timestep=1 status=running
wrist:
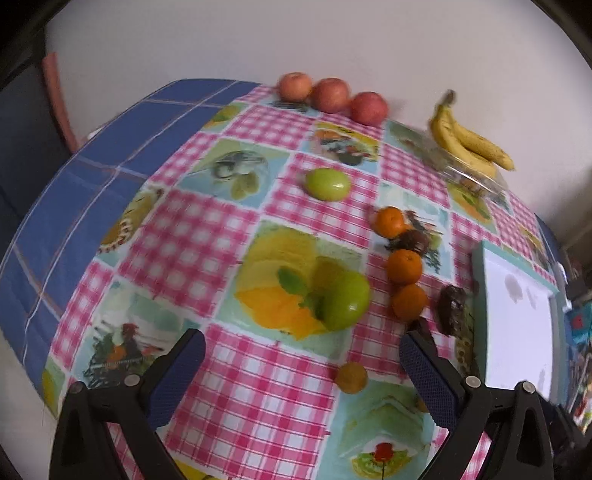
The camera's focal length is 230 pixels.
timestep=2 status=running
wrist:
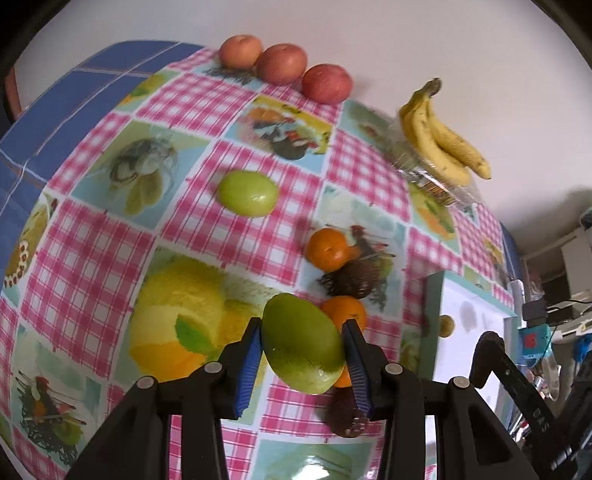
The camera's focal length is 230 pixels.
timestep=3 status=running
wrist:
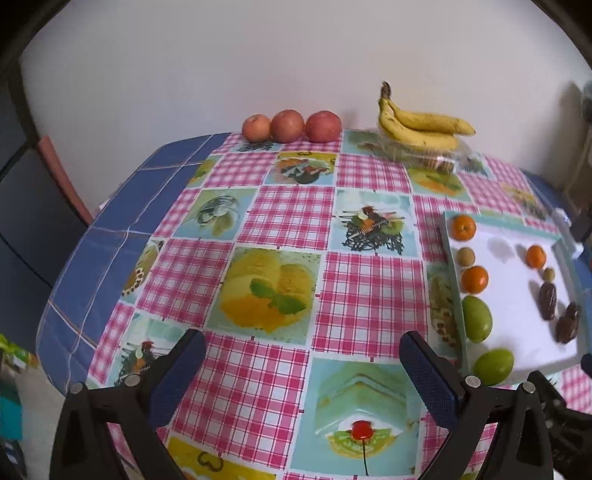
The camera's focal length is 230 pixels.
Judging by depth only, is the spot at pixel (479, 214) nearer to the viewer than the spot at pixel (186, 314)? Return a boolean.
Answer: False
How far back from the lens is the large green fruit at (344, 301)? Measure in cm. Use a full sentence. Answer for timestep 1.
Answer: The distance between the camera and the large green fruit at (344, 301) comes out to 17.5 cm.
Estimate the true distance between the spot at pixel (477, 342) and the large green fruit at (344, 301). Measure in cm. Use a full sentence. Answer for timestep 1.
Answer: Going straight from the spot at pixel (477, 342) to the large green fruit at (344, 301) covers 17.5 cm.
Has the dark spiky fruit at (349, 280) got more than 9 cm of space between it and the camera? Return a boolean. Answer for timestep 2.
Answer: True
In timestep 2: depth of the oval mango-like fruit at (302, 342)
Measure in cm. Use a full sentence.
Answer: The oval mango-like fruit at (302, 342) sits 9.1 cm from the camera.
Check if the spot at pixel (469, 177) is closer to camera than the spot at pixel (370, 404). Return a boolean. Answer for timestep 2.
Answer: False
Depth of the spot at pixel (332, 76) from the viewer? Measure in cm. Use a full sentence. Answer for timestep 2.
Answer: The scene depth at the spot at pixel (332, 76) is 28.2 cm.
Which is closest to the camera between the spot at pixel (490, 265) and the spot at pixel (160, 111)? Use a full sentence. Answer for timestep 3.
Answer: Of the spot at pixel (160, 111) and the spot at pixel (490, 265), the one nearer the lens is the spot at pixel (490, 265).
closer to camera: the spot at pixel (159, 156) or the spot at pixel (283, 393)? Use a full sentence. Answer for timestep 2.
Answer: For the spot at pixel (159, 156) versus the spot at pixel (283, 393), closer to the camera is the spot at pixel (283, 393).
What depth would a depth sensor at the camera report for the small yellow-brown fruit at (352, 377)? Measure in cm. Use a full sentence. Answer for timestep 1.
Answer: From where the picture was taken, the small yellow-brown fruit at (352, 377) is about 15.3 cm away.
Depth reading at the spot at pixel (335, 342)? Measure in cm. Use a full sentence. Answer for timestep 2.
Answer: The spot at pixel (335, 342) has a depth from the camera of 9.6 cm.
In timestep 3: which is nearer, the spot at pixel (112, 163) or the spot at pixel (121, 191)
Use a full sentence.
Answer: Between the spot at pixel (112, 163) and the spot at pixel (121, 191), the one that comes first in depth is the spot at pixel (121, 191).
